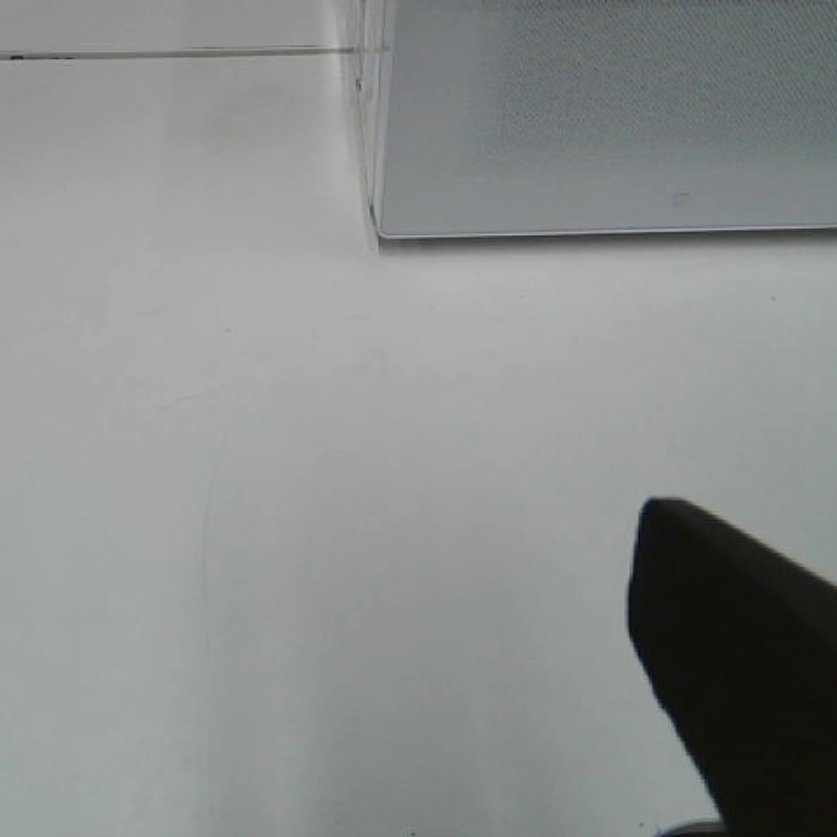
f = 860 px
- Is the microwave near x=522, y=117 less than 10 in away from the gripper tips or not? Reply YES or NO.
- NO
